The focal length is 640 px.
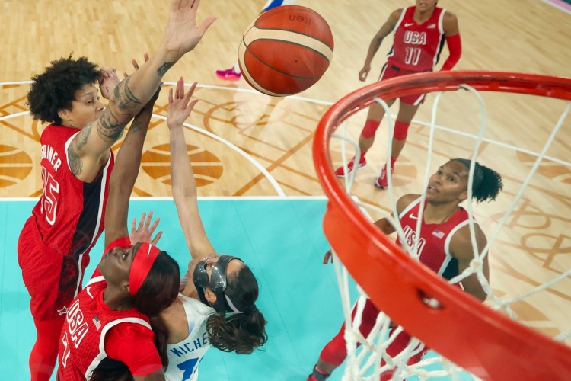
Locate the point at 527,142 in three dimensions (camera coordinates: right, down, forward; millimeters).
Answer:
(1781, -350, 4771)

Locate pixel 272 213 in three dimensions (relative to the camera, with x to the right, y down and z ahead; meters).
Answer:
(-0.07, 0.14, 3.75)

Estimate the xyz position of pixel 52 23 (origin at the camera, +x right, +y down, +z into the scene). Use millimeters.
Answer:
(-2215, -1586, 6093)

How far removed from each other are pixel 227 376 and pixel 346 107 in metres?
1.51

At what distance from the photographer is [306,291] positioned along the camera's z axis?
10.5 ft

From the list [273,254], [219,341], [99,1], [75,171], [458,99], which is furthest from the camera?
[99,1]

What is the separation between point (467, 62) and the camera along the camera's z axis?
6083 millimetres

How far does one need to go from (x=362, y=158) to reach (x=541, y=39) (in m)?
3.73

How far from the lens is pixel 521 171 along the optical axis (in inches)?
173

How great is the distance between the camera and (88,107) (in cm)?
224

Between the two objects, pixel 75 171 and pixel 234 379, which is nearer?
pixel 75 171

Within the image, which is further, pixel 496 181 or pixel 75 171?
pixel 496 181

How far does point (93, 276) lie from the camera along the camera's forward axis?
6.20 ft

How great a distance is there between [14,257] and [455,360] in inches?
104

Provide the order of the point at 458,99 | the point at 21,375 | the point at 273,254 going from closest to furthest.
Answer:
the point at 21,375, the point at 273,254, the point at 458,99

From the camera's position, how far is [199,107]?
15.8 feet

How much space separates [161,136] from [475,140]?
7.40ft

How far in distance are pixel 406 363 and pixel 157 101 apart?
3.36m

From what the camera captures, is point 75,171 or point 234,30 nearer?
point 75,171

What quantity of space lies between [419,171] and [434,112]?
2.25 metres

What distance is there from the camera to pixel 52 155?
2135mm

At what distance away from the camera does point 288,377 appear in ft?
9.03

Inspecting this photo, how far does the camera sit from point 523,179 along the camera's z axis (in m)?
4.25
